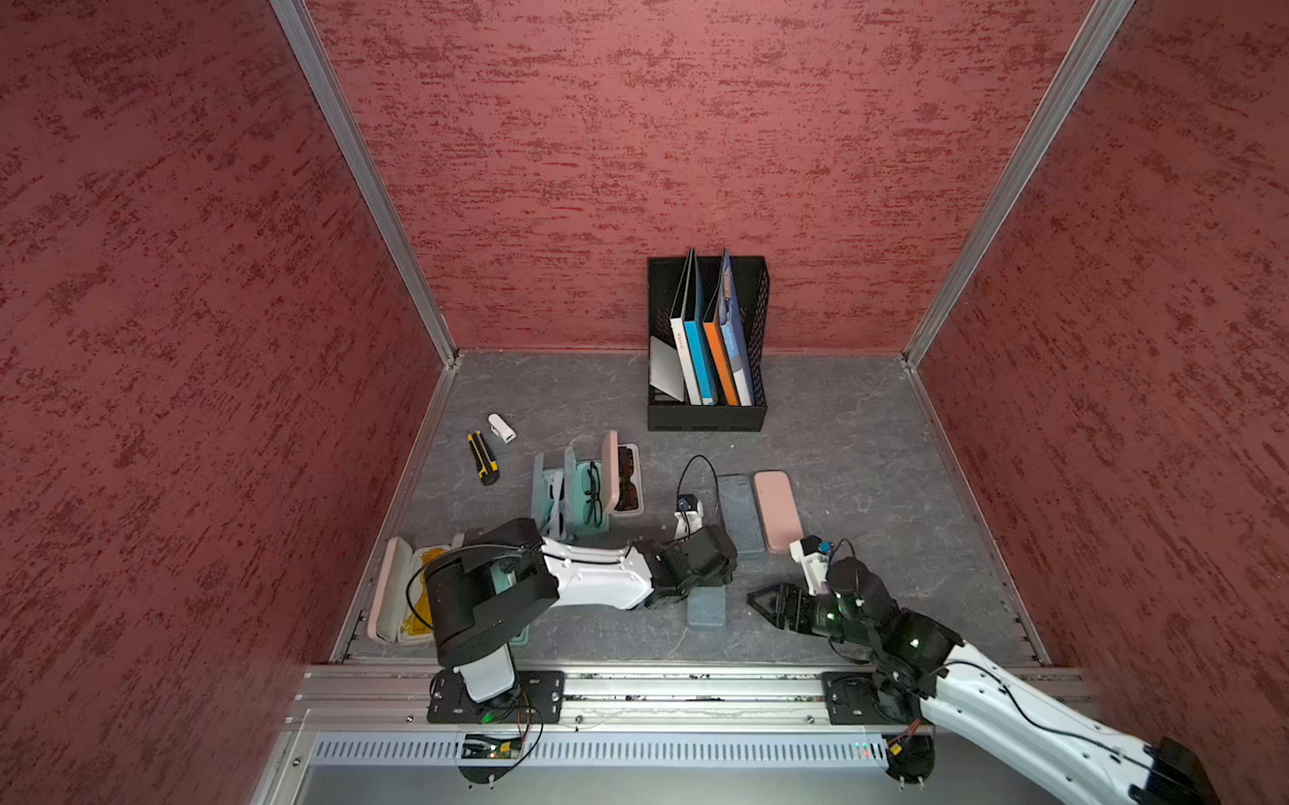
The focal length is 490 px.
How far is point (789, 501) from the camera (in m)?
0.95
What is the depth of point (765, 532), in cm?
91.0
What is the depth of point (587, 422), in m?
1.10
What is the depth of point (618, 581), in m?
0.58
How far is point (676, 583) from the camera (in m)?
0.65
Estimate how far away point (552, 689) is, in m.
0.76
